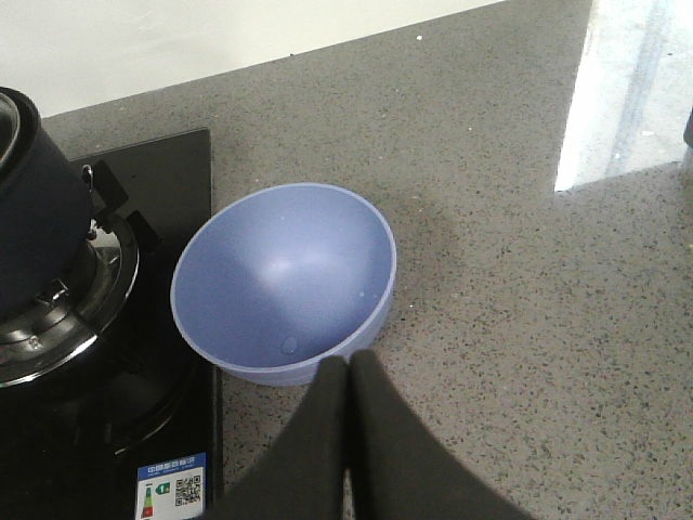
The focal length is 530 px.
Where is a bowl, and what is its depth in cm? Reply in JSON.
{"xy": [283, 286], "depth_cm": 40.6}
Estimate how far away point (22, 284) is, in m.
0.357
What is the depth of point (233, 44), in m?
0.612
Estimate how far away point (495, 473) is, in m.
0.315
